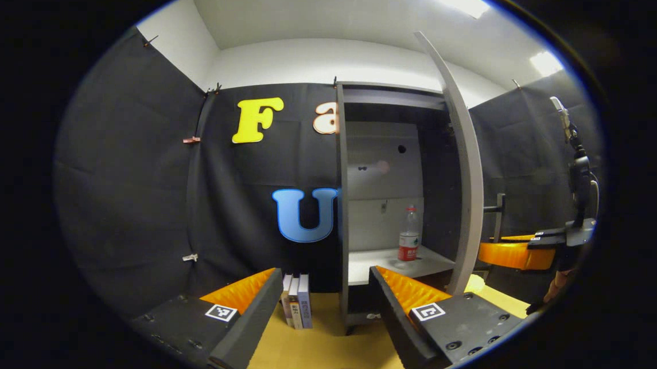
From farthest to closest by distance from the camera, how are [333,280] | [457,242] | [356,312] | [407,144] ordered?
[333,280]
[407,144]
[356,312]
[457,242]

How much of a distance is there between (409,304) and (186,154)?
105.6 cm

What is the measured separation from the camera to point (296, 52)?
38.26 inches

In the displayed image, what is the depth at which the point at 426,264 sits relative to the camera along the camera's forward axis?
1.615ft

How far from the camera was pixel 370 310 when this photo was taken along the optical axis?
1.669 feet

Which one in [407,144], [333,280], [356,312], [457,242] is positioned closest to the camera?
[457,242]

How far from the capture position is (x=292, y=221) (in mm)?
855

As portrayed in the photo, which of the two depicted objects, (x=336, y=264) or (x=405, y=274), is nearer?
(x=405, y=274)

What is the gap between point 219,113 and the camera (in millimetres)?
853

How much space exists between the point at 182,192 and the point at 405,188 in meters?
1.058

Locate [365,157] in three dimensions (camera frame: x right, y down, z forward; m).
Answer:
(0.151, -0.124, 0.734)

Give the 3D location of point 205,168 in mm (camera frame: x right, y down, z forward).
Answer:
(-647, -93, 811)

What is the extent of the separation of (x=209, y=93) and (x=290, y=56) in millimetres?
621

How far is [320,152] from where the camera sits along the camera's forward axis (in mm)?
902

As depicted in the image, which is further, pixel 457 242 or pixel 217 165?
pixel 217 165

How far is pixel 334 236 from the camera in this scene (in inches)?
33.81

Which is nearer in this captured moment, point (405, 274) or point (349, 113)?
point (405, 274)

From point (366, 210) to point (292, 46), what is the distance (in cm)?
137.3

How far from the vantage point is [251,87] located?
0.896 metres

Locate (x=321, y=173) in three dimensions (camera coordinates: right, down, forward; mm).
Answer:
(-33, -62, 890)

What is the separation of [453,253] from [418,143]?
1.791 ft

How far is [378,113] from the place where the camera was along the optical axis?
58.5 centimetres

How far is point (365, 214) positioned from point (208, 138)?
2.996 feet
